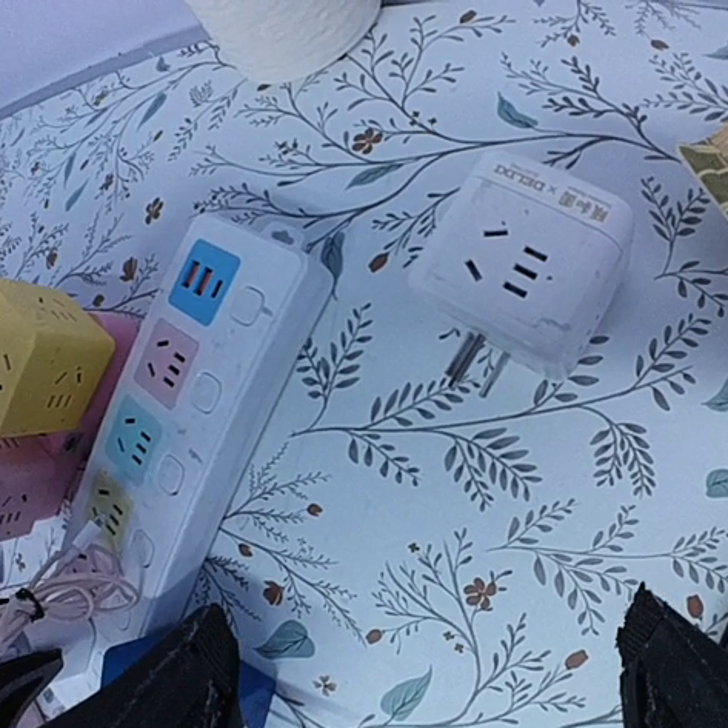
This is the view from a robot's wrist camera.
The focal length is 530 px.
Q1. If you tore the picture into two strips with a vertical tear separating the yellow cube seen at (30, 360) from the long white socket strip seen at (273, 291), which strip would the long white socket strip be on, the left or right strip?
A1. Right.

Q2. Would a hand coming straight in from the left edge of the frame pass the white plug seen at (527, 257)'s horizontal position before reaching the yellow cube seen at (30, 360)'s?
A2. No.

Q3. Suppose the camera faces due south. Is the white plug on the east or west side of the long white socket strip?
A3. West.

